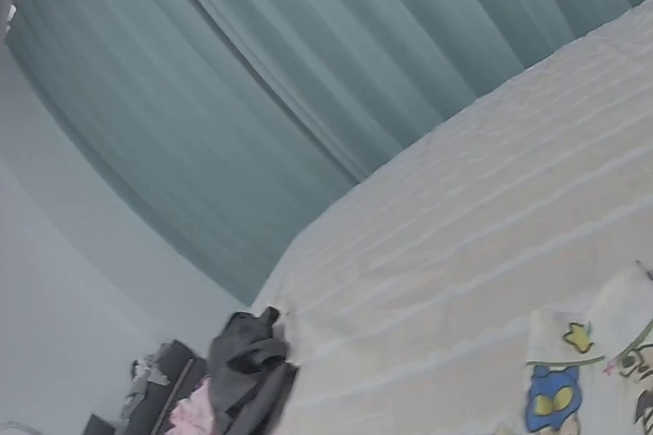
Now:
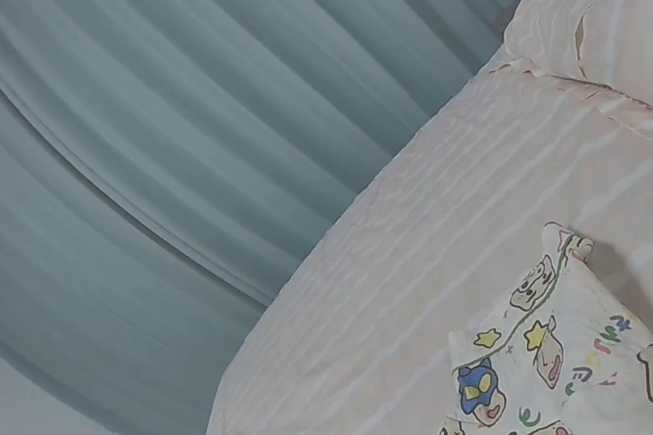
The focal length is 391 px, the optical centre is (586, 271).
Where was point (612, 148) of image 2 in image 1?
out of view
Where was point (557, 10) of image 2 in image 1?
out of view
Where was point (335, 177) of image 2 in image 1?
[460, 75]
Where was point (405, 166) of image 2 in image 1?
[537, 82]
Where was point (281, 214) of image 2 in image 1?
[398, 96]
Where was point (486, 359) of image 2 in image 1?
[573, 368]
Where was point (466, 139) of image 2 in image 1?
[616, 70]
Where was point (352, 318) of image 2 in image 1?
[435, 230]
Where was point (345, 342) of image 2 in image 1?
[419, 254]
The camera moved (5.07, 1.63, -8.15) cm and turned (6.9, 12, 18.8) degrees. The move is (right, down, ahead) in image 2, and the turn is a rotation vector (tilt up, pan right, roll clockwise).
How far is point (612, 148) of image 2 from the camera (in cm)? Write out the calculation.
In image 1: out of view, so can't triangulate
Depth ≈ 35.9 cm
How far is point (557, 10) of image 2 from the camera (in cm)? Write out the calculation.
In image 1: out of view, so can't triangulate
Depth ≈ 50.3 cm
